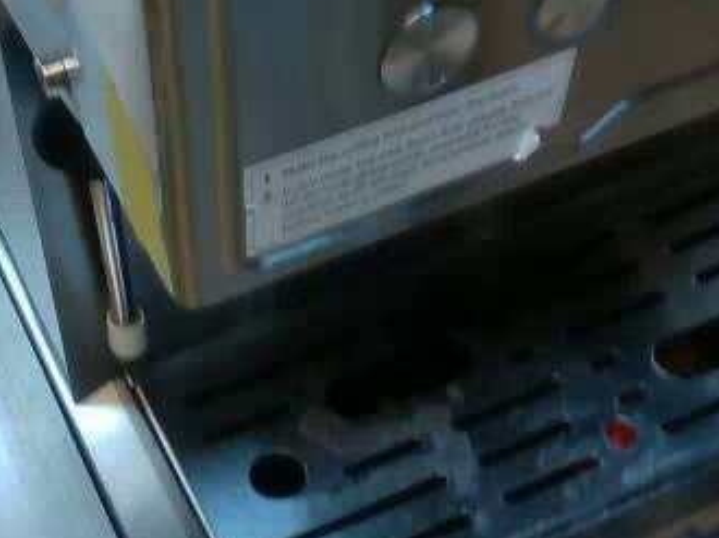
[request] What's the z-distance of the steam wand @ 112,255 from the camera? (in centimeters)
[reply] Depth: 39.1 cm.
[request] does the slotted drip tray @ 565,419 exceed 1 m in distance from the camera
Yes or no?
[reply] no
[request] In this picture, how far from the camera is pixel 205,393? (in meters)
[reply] 0.446 m.
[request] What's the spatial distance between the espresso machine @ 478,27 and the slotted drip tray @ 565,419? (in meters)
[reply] It's about 0.238 m.
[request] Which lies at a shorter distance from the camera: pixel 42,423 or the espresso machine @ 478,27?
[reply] The espresso machine @ 478,27, I think.
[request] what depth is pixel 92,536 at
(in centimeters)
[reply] 41.6 cm or so.
